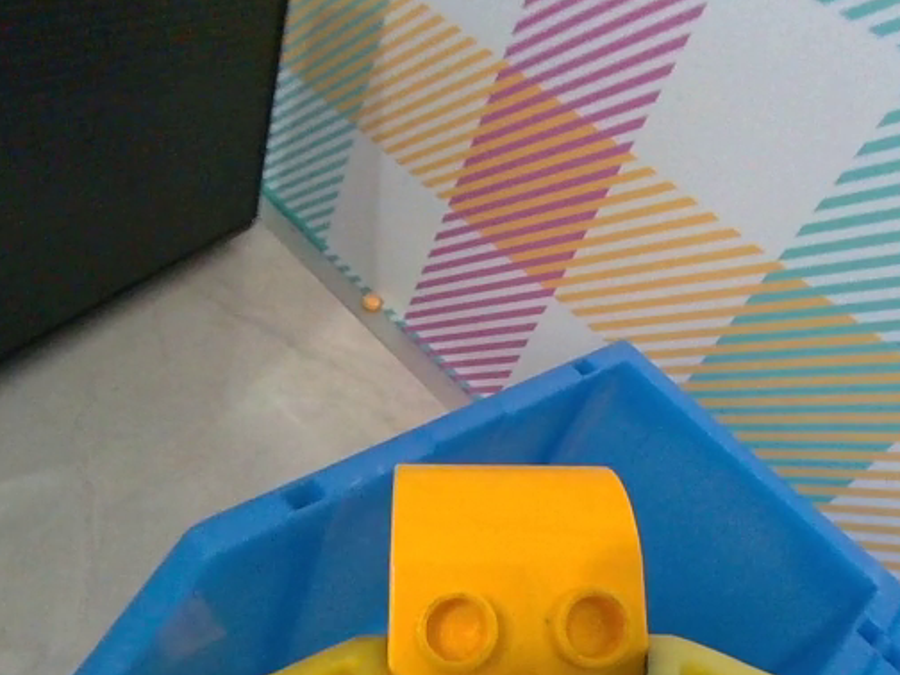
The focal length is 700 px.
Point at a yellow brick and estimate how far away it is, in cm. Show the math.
Location: (518, 622)
Edge pixels: (388, 653), (645, 653)
Apparent size = 645 - 388 = 257 px
Real size ≈ 3.0 cm
Distance from the camera = focal length · real size / apparent size = 700 · 3.0 / 257 = 8.2 cm
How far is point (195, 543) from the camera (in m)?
0.177
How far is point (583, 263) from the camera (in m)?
0.368
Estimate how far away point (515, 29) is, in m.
0.348
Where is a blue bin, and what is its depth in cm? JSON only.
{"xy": [281, 577], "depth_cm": 21.1}
